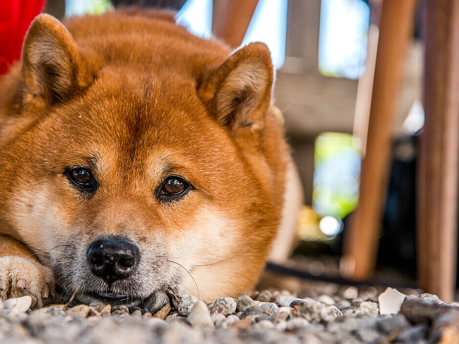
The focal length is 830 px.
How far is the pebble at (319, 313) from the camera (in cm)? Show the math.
Opposite edges: (296, 313), (342, 313)
Physical size ≈ 2.7 cm
Size in pixels = 342 - 296 = 46 px
Depth = focal length × physical size / size in pixels = 830 × 2.7 / 46 = 48.7 cm
